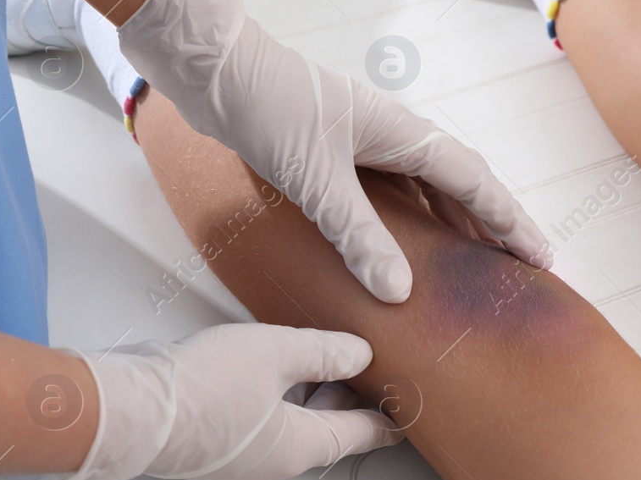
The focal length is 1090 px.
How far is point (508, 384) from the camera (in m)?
0.429
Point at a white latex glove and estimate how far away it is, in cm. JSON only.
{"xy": [307, 126], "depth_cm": 45.4}
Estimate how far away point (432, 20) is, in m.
0.594
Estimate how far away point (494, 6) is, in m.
0.605
